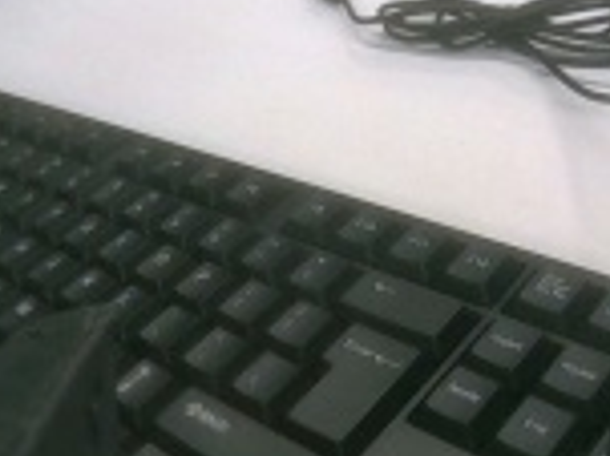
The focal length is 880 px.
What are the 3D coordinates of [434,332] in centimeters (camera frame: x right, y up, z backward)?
(3.2, -2.6, -21.8)

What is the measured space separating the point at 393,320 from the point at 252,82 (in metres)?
0.205

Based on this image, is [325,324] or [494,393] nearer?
[494,393]

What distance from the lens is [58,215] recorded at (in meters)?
0.302

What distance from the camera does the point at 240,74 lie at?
414 mm

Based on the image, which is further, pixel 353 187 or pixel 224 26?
pixel 224 26

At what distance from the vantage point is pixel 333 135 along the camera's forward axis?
35.2 cm

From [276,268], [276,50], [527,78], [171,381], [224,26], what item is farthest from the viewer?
[224,26]

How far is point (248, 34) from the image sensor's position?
0.449 m

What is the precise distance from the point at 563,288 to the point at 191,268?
0.355 feet

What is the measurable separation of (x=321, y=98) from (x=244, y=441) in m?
0.205

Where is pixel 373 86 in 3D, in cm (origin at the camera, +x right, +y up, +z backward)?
(2.9, 5.9, -37.8)

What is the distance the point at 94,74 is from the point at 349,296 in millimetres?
261

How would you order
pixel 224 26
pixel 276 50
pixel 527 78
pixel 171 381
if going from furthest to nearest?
pixel 224 26, pixel 276 50, pixel 527 78, pixel 171 381

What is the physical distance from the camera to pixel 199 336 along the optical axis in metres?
0.241

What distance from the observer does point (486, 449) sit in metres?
0.192

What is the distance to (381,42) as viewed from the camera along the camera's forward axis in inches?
16.23

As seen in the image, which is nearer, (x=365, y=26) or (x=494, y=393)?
(x=494, y=393)

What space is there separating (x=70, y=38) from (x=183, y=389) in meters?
0.323

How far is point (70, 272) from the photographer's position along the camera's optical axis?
10.82 inches

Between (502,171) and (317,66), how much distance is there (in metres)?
0.128

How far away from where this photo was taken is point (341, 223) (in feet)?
0.873

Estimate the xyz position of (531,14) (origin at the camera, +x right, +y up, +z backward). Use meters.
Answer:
(0.091, 0.086, -0.366)
